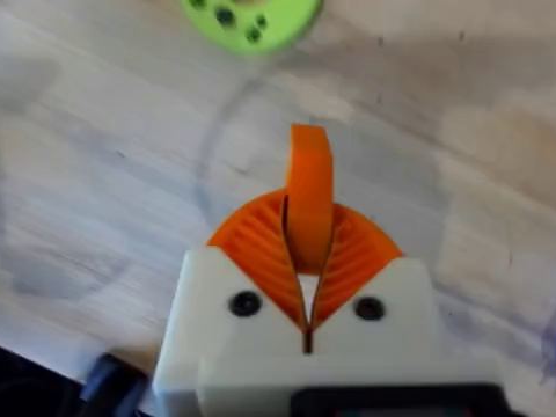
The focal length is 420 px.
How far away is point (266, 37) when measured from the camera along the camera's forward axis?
0.259m

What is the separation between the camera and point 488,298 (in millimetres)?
312

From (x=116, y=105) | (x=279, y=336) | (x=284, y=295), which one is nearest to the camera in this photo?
(x=279, y=336)

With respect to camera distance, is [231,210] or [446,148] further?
[231,210]

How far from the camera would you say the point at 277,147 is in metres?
0.299

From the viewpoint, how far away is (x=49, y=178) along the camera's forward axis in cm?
32.7

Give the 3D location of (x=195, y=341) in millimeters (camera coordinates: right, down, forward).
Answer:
(-24, 39, 126)

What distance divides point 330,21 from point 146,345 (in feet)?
0.951

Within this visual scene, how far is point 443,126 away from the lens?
0.281m

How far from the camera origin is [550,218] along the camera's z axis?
0.290 m

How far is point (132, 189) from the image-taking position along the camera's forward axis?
0.321 meters

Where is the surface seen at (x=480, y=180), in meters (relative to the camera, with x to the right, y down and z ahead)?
(0.140, -0.020, 0.288)

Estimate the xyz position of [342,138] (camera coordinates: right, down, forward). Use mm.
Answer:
(45, -49, 291)

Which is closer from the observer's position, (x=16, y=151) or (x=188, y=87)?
(x=188, y=87)

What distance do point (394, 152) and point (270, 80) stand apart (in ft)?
0.321

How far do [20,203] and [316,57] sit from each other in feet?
0.823

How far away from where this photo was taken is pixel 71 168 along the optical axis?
0.322 metres

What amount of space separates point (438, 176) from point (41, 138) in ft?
0.945

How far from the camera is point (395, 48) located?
269mm

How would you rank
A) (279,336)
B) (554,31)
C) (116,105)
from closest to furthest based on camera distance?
(279,336) → (554,31) → (116,105)

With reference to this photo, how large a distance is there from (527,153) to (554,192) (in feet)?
0.114

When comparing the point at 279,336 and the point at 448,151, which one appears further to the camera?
the point at 448,151

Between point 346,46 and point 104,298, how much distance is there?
0.883 feet
